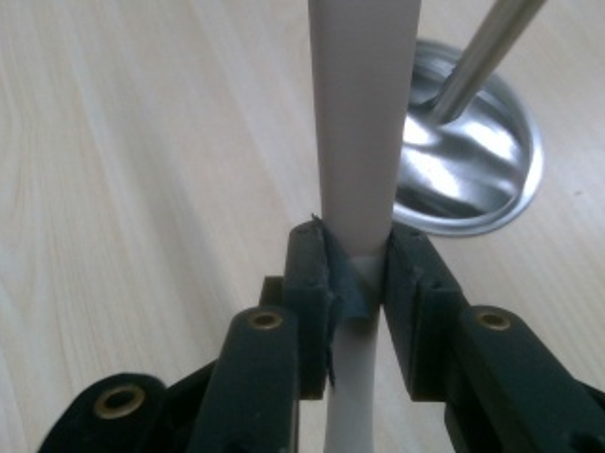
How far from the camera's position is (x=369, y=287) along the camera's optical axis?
99mm

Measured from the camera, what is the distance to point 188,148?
9.29 inches

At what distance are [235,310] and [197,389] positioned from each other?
0.458 ft

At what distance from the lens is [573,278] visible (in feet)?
0.78

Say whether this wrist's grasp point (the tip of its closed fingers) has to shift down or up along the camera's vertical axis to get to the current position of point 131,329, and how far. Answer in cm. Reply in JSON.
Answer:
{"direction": "down", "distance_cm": 4.2}

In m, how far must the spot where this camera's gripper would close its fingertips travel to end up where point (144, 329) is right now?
0.13

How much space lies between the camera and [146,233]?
214mm

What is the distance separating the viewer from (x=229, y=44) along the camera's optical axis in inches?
10.63

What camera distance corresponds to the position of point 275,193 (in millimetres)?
232

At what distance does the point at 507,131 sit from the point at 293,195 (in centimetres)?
15.1

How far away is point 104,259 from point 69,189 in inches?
1.75

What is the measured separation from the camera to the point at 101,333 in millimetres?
192

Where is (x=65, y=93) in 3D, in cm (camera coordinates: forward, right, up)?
(23.9, -13.6, 7.7)

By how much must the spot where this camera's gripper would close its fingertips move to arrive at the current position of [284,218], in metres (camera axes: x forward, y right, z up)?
(0.115, -0.022, 0.011)

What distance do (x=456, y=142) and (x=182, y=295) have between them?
0.607ft

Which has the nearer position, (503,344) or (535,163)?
(503,344)

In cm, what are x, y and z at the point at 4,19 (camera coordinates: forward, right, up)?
(25.3, -18.0, 12.6)

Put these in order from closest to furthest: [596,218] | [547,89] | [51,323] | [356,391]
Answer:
[356,391] → [51,323] → [596,218] → [547,89]

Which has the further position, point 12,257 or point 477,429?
point 12,257

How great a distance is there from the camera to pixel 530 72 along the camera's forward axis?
0.30m

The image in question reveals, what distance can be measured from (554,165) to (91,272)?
0.943ft

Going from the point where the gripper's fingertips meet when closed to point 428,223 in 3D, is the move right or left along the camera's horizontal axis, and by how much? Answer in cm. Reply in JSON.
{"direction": "right", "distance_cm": 6.0}

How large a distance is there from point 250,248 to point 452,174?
12.9 centimetres

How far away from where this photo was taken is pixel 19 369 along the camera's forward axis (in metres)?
0.18

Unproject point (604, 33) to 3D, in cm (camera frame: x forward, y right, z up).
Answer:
(33.4, 25.3, 16.3)

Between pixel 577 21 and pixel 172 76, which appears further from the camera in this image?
pixel 577 21

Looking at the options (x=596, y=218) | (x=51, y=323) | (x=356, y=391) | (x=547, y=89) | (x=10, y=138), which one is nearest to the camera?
(x=356, y=391)
